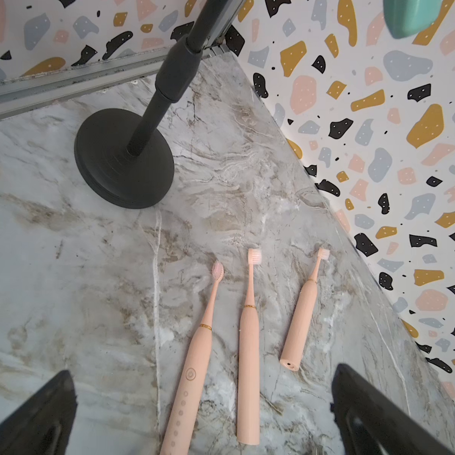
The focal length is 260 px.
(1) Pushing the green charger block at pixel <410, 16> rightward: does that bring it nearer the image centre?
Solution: No.
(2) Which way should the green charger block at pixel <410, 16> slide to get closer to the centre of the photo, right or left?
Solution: Left.
